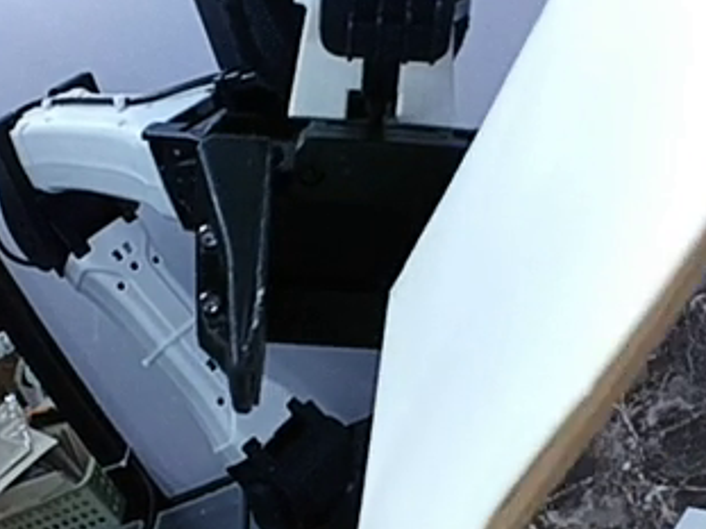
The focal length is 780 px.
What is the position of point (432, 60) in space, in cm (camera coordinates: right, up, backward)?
(2.2, 5.7, -21.2)

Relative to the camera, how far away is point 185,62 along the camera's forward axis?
68.3 cm

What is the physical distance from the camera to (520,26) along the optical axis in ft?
2.203

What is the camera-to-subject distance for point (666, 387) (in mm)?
614

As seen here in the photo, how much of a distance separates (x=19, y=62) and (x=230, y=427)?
1.339 feet

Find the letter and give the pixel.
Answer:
(602,275)

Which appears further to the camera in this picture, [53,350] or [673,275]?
[53,350]

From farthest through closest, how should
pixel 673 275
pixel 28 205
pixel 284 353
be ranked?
pixel 284 353 > pixel 28 205 > pixel 673 275

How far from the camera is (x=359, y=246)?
23.9 cm

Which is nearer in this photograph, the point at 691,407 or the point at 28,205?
the point at 28,205

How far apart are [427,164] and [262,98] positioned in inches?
4.54

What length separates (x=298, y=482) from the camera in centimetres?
53.9

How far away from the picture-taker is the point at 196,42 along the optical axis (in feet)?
2.225

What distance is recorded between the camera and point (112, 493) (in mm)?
844

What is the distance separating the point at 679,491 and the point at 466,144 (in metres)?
0.398

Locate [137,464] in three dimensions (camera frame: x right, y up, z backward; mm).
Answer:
(-240, -224, -829)

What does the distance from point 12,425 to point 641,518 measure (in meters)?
0.751

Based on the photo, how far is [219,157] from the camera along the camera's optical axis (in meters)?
0.207
